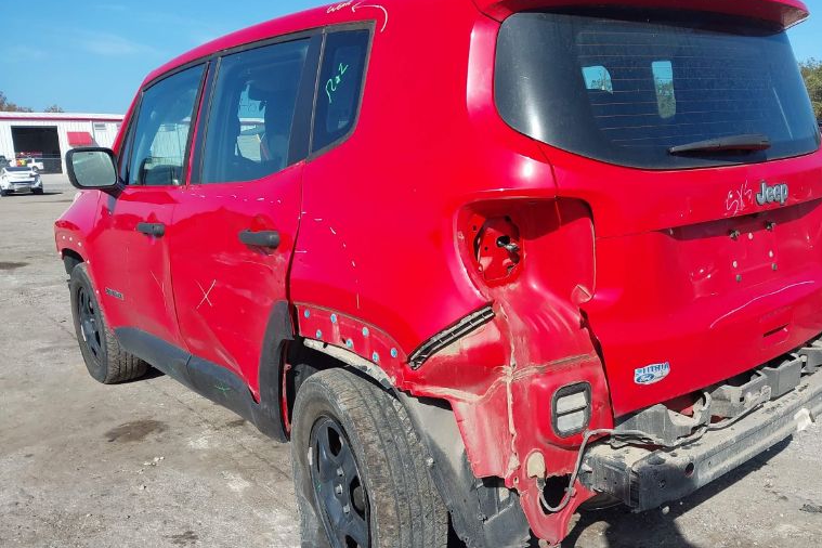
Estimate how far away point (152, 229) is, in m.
4.133
